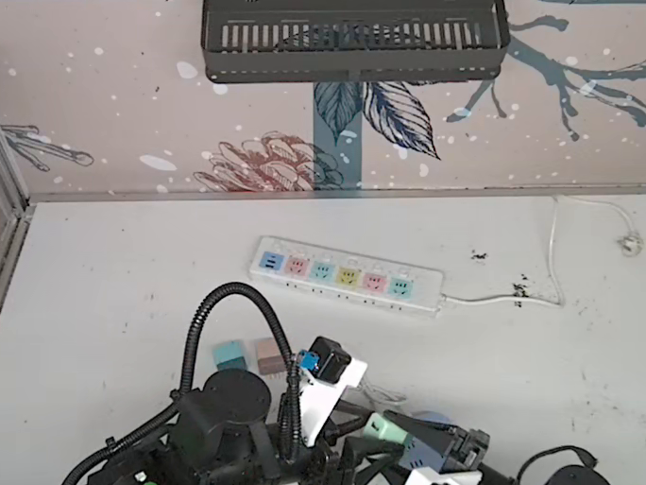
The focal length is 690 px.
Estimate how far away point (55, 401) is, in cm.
98.2
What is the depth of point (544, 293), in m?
1.093
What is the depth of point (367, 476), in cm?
64.9
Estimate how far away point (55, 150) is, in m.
1.207
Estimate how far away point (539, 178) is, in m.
1.258
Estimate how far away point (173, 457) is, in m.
0.577
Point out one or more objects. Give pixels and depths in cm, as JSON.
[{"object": "white power strip cable", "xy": [590, 201], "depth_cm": 120.0}, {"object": "long white power strip", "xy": [342, 273], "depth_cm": 108.8}]
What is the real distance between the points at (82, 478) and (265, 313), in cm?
19.7
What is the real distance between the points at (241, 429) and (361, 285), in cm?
55.5
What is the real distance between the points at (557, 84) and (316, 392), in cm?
74.9
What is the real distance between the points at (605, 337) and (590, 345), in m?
0.030
